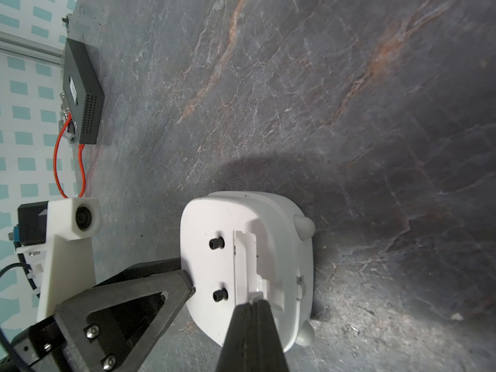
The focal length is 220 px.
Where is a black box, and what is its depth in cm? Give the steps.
Location: (83, 90)
Edge pixels: (68, 39), (96, 138)
Span in the image = sqrt((96 - 68)^2 + (138 - 39)^2) = 103 px
Physical span ≈ 18.2 cm
Depth = focal length * physical span / span in the image = 220 * 18.2 / 103 = 38.9 cm
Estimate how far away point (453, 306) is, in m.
0.10
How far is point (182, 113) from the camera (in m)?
0.22
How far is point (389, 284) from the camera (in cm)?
11.1
